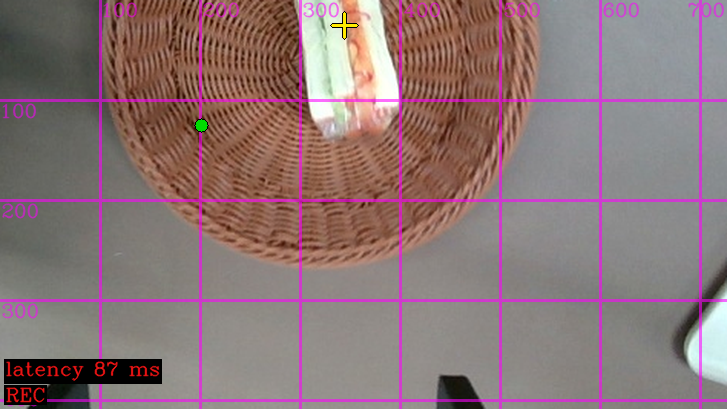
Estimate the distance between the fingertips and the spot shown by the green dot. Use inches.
My estimate: 13 inches.
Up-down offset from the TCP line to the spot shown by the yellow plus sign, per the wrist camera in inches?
Jog 5 inches up.
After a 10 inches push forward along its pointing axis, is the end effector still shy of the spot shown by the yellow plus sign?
no
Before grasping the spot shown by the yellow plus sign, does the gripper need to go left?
no
